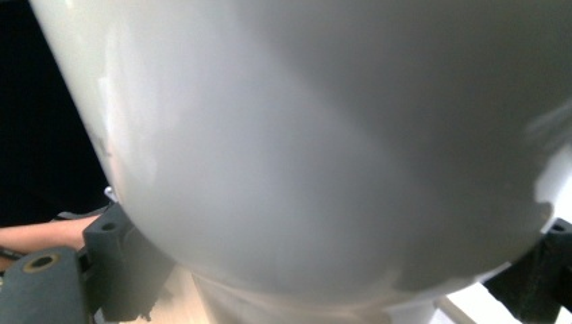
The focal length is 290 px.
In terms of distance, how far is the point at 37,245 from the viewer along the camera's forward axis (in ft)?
1.302
